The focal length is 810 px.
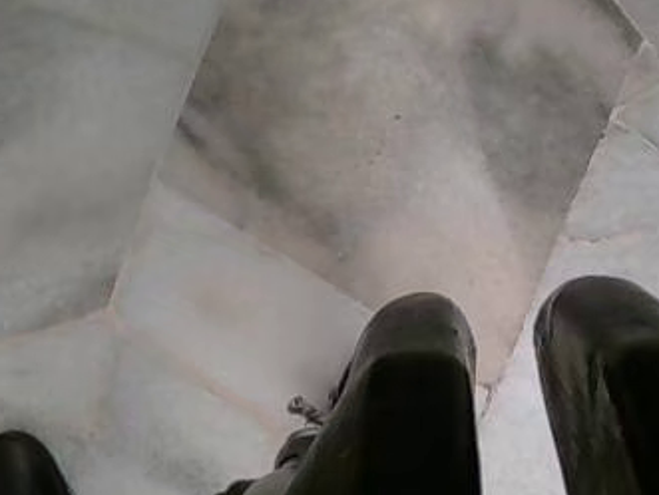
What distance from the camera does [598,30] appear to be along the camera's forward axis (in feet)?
2.042

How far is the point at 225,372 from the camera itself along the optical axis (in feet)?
2.110

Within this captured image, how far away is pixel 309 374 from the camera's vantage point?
635mm

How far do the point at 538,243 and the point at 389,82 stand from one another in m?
0.171

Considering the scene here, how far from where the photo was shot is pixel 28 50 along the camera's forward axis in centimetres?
67.9

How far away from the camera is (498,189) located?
0.625 m

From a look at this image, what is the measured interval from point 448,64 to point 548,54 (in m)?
0.077

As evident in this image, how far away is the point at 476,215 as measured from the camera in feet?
2.054

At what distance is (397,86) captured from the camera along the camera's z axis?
0.639 metres

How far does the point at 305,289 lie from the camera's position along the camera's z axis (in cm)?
63.9

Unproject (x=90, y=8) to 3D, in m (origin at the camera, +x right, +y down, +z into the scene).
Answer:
(-0.187, -0.187, 0.674)

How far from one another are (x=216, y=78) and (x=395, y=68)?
141mm

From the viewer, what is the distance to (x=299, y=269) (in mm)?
641

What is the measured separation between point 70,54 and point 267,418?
330mm

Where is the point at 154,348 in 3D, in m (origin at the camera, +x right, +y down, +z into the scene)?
(-0.138, 0.082, 0.652)

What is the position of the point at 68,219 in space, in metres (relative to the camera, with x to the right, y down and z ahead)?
(-0.206, -0.021, 0.667)

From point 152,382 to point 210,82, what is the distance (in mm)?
242

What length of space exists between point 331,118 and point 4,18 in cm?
27.5
